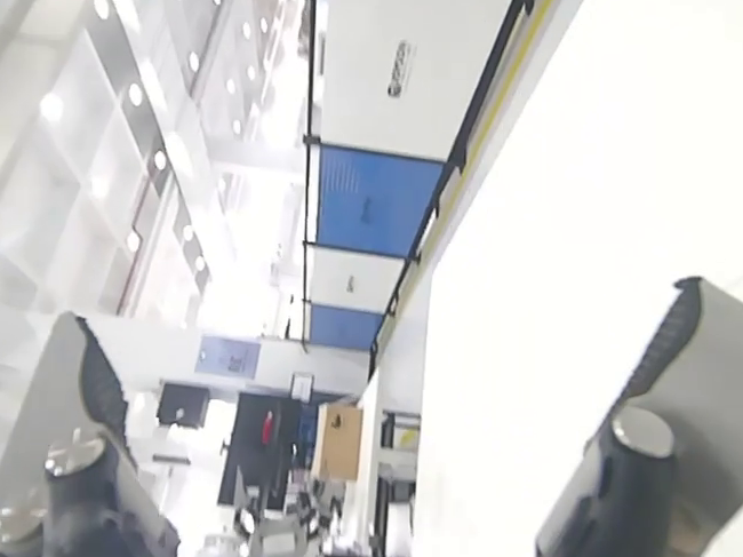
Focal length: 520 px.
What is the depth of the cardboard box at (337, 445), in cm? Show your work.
Actual span ≈ 29.8 cm
Endpoints: (334, 479), (342, 404)
Apparent span = sqrt((342 - 334)^2 + (479 - 404)^2) = 75 px
Depth = focal length * actual span / apparent span = 520 * 29.8 / 75 = 206.6 cm
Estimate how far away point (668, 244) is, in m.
0.294
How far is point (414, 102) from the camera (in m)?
3.124
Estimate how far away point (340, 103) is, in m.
3.167
